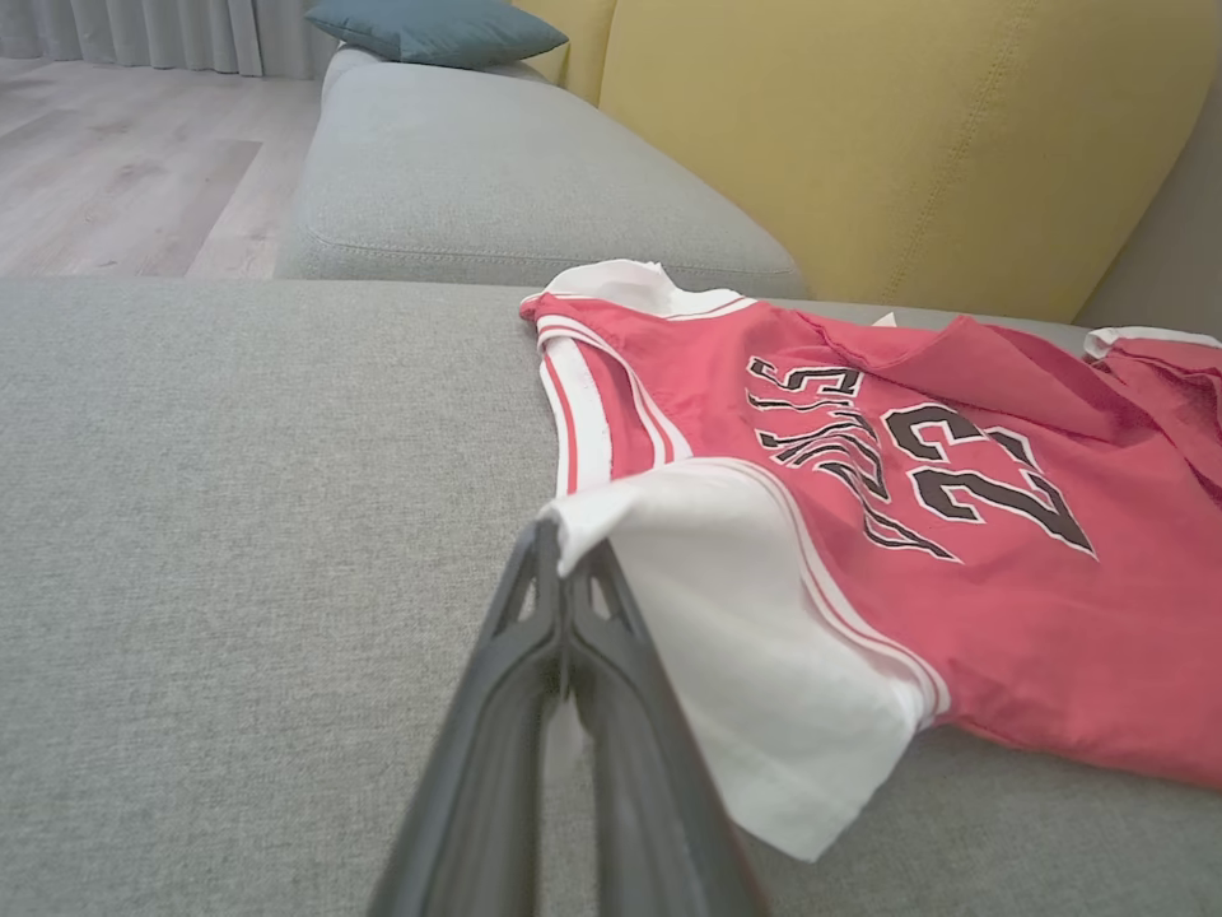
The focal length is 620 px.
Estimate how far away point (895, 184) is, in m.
0.62
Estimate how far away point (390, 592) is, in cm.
19.8
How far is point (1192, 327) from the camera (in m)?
0.63
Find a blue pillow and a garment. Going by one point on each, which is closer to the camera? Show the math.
Blue pillow: pixel (449, 33), depth ≈ 138.5 cm
Garment: pixel (947, 526), depth ≈ 25.3 cm
Compare the depths: 25.3 < 138.5
Closer: garment
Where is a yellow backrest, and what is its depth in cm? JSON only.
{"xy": [942, 138], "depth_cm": 57.3}
